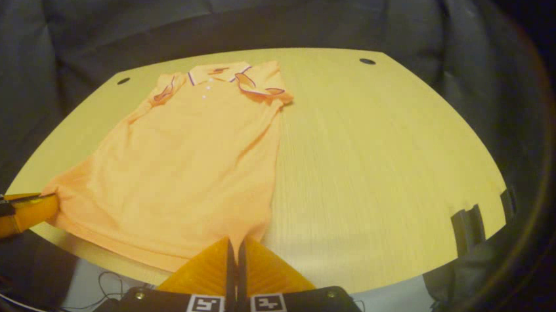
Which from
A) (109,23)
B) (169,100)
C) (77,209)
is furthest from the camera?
(109,23)

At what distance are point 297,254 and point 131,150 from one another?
1.008 feet

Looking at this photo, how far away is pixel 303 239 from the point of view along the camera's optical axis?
0.671ft

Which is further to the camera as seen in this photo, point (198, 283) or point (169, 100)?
point (169, 100)

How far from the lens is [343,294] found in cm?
7.1

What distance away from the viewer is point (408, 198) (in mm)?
236

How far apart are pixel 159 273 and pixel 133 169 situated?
0.183 meters

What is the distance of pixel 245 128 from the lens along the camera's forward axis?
0.327 metres

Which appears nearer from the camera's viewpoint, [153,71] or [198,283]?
[198,283]

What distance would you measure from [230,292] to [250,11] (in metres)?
0.815

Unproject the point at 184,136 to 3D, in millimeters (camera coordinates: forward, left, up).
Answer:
(315, 152, 36)

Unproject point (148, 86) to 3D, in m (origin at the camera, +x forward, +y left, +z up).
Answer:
(0.474, 0.353, 0.224)

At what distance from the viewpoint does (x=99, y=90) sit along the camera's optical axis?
516 mm

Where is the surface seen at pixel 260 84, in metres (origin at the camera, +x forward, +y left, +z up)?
(0.416, 0.031, 0.169)

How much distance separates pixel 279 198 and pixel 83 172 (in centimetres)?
31.9

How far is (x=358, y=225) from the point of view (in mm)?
214

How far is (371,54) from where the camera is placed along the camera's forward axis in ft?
2.057

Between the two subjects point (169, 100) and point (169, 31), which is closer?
point (169, 100)

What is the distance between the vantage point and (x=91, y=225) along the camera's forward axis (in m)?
0.172

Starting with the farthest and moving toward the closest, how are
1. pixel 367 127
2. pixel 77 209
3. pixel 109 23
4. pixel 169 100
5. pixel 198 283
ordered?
1. pixel 109 23
2. pixel 169 100
3. pixel 367 127
4. pixel 77 209
5. pixel 198 283

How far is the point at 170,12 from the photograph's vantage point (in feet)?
1.720

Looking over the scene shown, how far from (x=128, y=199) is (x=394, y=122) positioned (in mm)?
454

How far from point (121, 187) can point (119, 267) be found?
5.21 inches
